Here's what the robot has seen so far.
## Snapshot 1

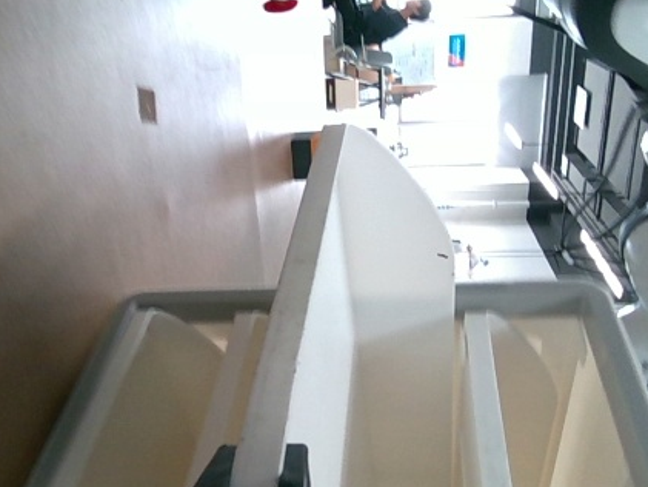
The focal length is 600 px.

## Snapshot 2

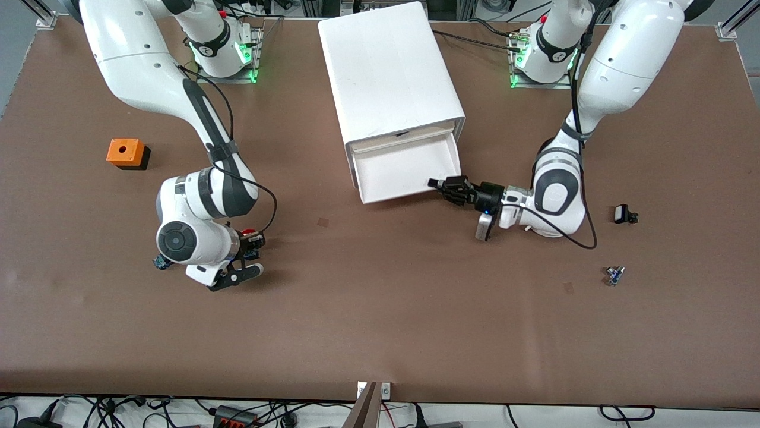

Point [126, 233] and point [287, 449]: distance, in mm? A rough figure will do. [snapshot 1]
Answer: 267
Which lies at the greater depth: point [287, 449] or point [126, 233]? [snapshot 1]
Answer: point [126, 233]
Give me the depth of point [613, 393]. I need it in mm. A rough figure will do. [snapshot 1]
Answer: 294
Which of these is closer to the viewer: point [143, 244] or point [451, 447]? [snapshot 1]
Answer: point [451, 447]
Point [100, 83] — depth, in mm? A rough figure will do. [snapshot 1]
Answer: 352
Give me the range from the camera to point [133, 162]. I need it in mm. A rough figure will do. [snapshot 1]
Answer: 396
